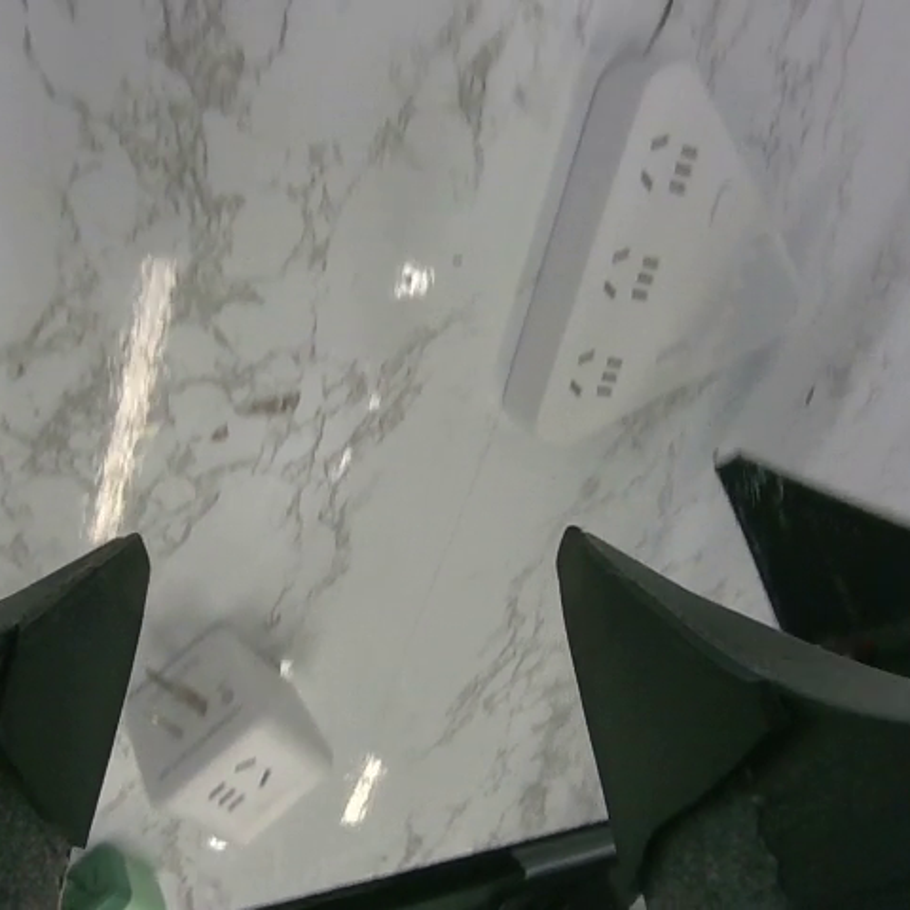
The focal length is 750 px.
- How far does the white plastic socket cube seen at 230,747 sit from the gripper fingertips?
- 16 cm
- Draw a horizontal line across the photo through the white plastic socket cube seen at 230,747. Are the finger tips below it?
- no
